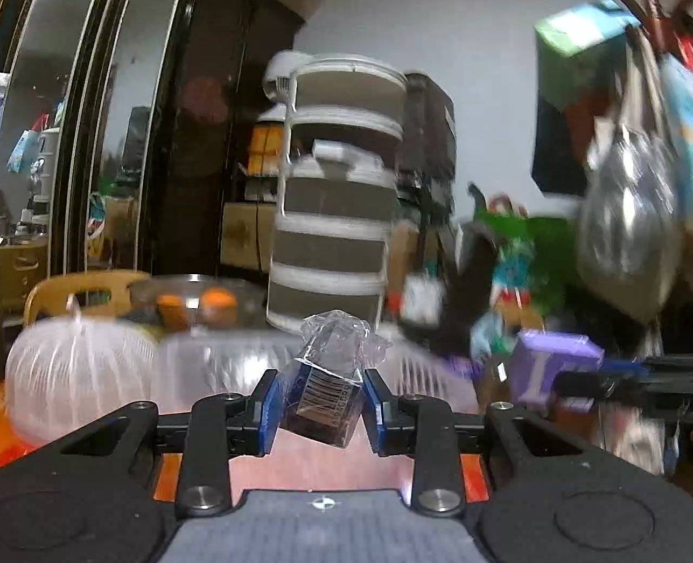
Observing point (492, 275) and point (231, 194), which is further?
point (231, 194)

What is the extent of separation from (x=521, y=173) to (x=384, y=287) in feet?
2.840

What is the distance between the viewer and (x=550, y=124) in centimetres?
88.4

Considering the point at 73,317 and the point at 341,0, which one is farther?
the point at 341,0

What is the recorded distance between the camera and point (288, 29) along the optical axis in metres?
1.604

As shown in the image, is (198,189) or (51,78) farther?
(198,189)

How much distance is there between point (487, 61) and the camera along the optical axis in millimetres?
1314

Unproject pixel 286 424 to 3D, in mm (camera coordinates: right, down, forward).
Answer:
(-20, 50, 132)

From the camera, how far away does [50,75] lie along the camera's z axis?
78.0cm

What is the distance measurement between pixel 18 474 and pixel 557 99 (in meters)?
1.073

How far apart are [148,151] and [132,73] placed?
0.276m

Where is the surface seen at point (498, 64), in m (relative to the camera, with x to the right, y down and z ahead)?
(0.594, -0.826, 1.298)

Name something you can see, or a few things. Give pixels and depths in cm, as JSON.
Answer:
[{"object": "small dark packet", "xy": [327, 393], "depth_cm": 13.1}, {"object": "purple box", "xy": [554, 363], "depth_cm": 21.7}]

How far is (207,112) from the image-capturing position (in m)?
1.331

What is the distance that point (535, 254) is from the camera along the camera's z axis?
1122 millimetres

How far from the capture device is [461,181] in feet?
4.691

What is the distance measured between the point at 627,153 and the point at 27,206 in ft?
4.652

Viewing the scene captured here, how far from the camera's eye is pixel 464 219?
4.712 ft
